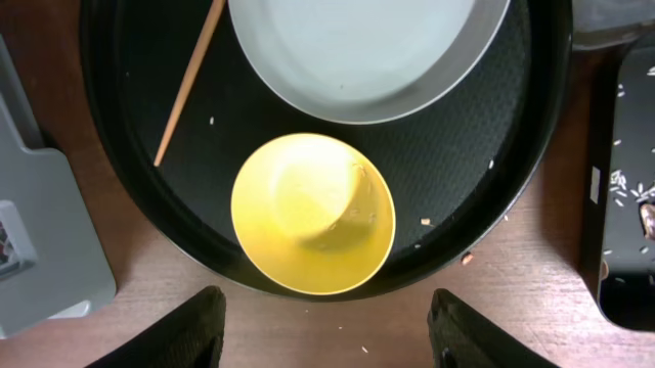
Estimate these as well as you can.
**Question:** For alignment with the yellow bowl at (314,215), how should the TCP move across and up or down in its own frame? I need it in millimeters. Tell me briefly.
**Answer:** The gripper should go 10 millimetres left and 72 millimetres down.

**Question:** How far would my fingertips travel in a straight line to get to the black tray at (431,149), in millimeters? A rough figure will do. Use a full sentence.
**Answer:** The distance from the fingertips to the black tray at (431,149) is 187 millimetres.

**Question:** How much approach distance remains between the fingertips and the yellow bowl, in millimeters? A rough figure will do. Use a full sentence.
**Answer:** Along the gripper's pointing direction, the yellow bowl lies ahead of the fingertips by 175 millimetres.

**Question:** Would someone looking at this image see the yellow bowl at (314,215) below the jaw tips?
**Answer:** No.

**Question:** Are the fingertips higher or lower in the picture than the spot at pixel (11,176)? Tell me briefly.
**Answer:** The fingertips are lower in the picture.

